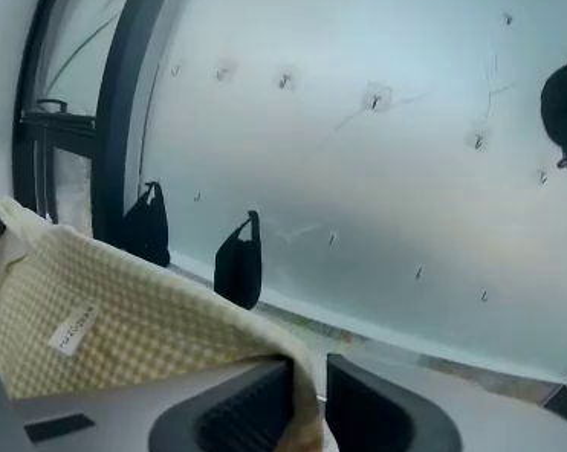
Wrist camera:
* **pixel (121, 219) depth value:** 63 cm
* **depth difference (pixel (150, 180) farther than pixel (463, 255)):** 22 cm
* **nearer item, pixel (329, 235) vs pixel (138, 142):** pixel (329, 235)
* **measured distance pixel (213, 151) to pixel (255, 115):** 14 cm
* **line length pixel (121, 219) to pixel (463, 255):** 91 cm
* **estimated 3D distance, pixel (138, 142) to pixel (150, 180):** 11 cm
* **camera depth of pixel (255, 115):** 48 cm
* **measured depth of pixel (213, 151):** 54 cm
